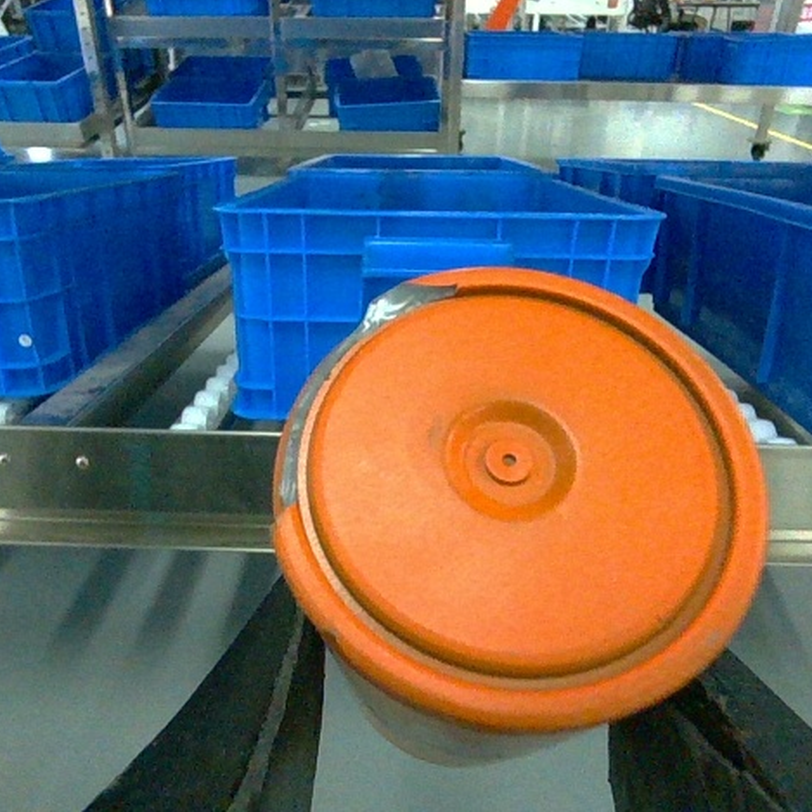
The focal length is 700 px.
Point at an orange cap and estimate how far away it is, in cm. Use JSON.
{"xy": [523, 509], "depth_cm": 6.4}
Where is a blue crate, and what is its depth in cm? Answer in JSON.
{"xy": [324, 239], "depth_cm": 48.2}
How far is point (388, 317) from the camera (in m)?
0.07
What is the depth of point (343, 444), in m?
0.07
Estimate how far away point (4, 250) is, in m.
0.53
